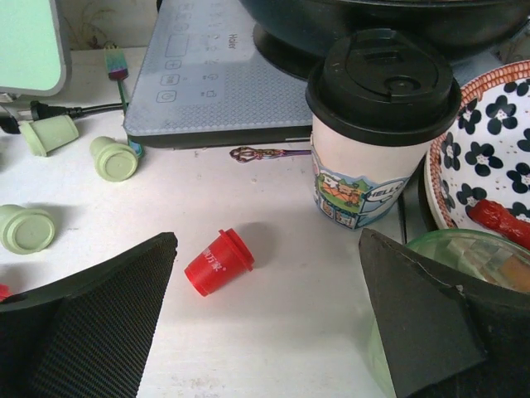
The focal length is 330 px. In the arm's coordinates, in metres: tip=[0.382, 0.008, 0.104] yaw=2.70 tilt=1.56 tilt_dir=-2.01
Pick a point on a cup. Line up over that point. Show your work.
Cup: pixel (227, 259)
Spot straight below the gripper: (266, 315)
Error right in the picture ~ -0.024 m
Error up in the picture ~ 0.027 m
Picture right, in the arm's axes = (cos(yaw), sin(yaw)) = (cos(2.70), sin(2.70)) = (-0.904, 0.427)
Picture up, in the arm's axes = (-sin(yaw), cos(yaw)) = (-0.427, -0.904)
Move = error right * picture right + error up * picture up = -0.024 * (-0.904, 0.427) + 0.027 * (-0.427, -0.904) = (0.010, -0.035) m
New position = tip + move = (0.382, 0.008) + (0.010, -0.035) = (0.392, -0.027) m
Length of the move = sqrt(0.010**2 + (-0.035)**2) = 0.036 m
Lined up before the move (within 0.02 m)? 0.036 >= 0.02, so no
